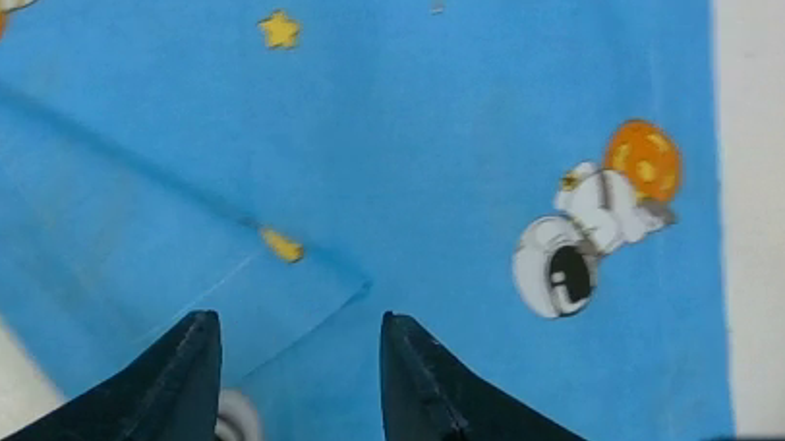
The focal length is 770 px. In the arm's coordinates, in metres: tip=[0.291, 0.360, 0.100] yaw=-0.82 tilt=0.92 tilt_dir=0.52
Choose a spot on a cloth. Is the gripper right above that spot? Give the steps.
Cloth: at (300, 49)
Going straight down, the gripper lands at: (216, 298)
Offset right in the picture ≈ 0.028 m
Offset up in the picture ≈ 0.079 m
Picture right, in the arm's axes = (cos(yaw), sin(yaw)) = (cos(-0.82), sin(-0.82)) = (0.682, -0.731)
Picture up, in the arm's axes = (-sin(yaw), cos(yaw)) = (0.731, 0.682)
Move = offset right × picture right + offset up × picture up = 0.028 × (0.682, -0.731) + 0.079 × (0.731, 0.682) = (0.077, 0.033) m
Target = tip + move = (0.291, 0.360) + (0.077, 0.033) = (0.368, 0.393) m
Distance to move = √(0.077² + 0.033²) = 0.084 m
Lined up (within 0.02 m)? 0.084 ≥ 0.02, so no
